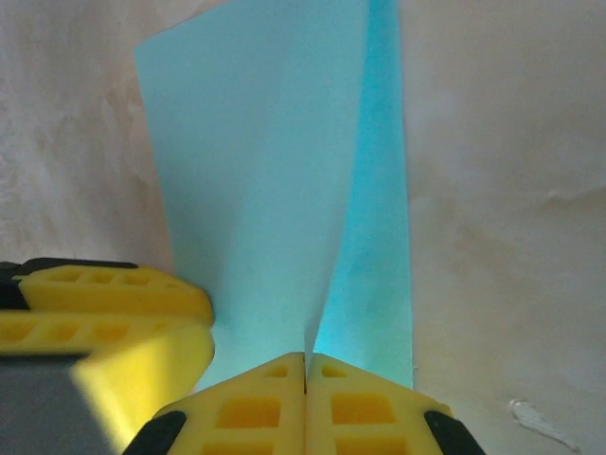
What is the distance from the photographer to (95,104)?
0.161m

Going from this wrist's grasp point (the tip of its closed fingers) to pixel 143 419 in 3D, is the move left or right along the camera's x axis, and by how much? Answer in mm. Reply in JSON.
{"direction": "left", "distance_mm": 44}

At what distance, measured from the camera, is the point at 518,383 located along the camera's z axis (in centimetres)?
7.6

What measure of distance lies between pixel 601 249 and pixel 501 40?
4.0cm

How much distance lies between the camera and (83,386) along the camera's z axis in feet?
0.289

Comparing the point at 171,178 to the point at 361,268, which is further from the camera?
the point at 171,178

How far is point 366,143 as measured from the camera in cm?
8.4

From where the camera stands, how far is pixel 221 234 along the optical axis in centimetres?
12.6

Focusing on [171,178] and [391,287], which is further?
[171,178]

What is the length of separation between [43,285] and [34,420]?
0.052 m

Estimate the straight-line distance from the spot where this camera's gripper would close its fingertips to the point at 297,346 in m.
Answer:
0.022

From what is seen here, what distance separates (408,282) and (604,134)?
4.5cm

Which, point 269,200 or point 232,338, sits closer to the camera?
point 269,200

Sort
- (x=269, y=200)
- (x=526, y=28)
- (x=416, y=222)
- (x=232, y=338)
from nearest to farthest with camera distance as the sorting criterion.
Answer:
(x=526, y=28), (x=416, y=222), (x=269, y=200), (x=232, y=338)

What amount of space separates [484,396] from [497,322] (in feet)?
0.060

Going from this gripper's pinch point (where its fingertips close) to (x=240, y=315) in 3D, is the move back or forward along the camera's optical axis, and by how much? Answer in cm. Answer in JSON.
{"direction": "forward", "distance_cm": 3.6}

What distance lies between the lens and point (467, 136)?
7.1cm

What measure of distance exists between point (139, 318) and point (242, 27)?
0.293ft

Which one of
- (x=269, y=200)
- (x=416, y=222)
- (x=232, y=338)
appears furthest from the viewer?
(x=232, y=338)

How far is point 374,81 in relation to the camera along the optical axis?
0.080 metres

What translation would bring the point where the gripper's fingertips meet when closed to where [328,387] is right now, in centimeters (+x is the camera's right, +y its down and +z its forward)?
(0.4, -0.5, -2.1)

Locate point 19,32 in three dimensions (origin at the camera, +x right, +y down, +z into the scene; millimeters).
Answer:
(-149, -105, 194)

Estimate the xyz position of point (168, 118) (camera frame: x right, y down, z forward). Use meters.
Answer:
(-0.047, -0.039, 0.130)

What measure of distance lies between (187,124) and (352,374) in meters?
0.094

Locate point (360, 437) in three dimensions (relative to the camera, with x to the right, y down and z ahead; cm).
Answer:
(0.9, 3.2, 5.8)

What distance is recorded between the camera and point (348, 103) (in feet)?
0.279

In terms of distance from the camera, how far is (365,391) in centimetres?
7.1
